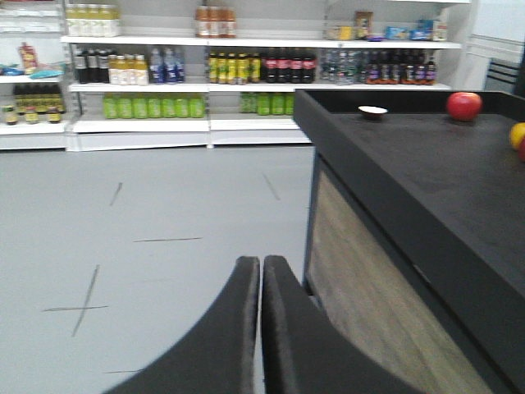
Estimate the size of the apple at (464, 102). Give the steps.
Actual size ≈ 8.7 cm
Opposite edges: (464, 92), (464, 121)
Size in the image = 121 - 92 = 29 px
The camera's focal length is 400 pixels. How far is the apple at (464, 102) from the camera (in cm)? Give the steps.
Depth = focal length * actual size / size in the image = 400 * 8.7 / 29 = 120.0 cm
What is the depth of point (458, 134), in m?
1.14
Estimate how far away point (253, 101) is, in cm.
319.1
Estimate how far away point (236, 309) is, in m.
0.09
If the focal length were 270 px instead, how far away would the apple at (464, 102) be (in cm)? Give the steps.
Depth = focal length * actual size / size in the image = 270 * 8.7 / 29 = 81.0 cm
